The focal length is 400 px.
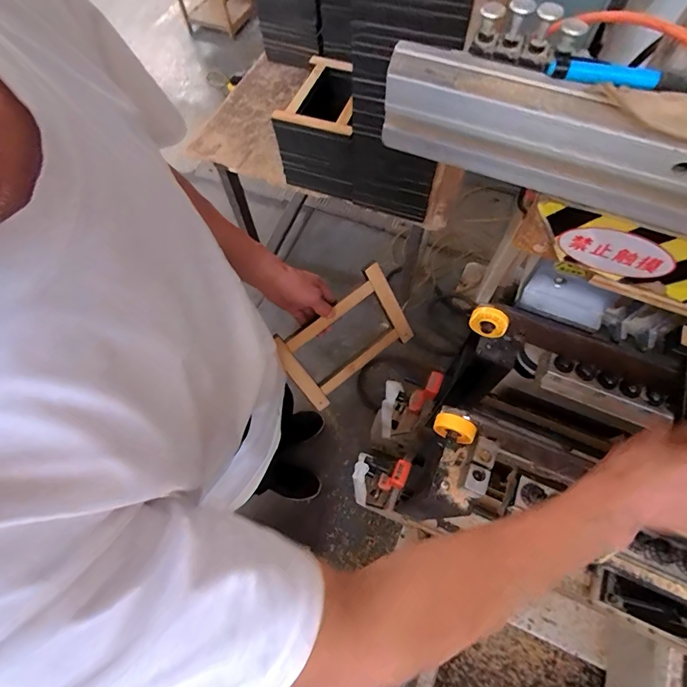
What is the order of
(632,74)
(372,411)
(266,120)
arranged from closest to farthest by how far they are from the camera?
1. (632,74)
2. (266,120)
3. (372,411)

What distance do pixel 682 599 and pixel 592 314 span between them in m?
0.40

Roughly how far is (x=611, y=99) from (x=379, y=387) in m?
1.30

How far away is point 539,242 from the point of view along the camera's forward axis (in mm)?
431

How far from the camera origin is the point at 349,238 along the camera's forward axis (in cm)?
208.8

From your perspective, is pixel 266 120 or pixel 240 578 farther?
pixel 266 120

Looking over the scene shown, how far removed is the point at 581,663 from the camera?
47.89 inches

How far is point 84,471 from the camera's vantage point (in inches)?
6.80

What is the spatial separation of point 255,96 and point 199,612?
1.44 m

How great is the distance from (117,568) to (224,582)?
54mm

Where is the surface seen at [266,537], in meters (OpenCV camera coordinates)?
(-0.050, 0.126, 0.257)

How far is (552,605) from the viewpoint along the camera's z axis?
1225 mm

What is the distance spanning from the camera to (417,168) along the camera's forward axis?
863mm

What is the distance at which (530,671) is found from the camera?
3.972ft

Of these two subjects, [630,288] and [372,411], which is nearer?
[630,288]

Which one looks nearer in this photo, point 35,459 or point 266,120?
point 35,459

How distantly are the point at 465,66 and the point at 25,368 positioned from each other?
0.38m

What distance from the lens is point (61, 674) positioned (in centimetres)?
16.2

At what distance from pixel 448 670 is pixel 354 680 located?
51.01 inches

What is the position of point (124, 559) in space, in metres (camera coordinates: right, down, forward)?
(-0.103, 0.102, 0.186)

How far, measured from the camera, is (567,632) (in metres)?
1.17

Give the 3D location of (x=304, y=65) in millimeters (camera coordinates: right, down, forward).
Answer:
(-129, -921, 1313)

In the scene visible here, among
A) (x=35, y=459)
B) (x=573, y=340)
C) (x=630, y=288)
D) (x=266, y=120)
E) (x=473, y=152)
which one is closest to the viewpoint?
(x=35, y=459)
